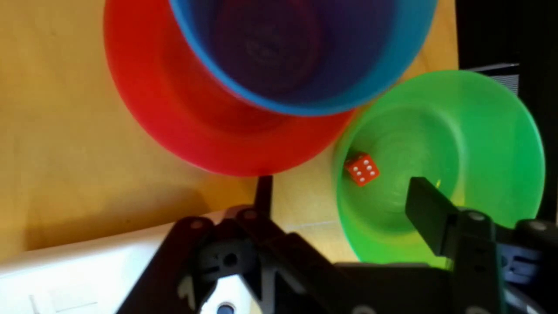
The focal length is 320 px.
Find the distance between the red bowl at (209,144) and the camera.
Looks like 6.7 in.
